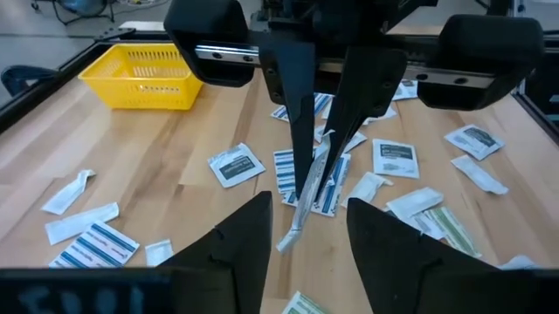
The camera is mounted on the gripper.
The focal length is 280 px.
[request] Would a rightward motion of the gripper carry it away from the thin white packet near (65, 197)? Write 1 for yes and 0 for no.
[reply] 1
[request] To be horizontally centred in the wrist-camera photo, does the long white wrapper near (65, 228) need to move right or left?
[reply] right
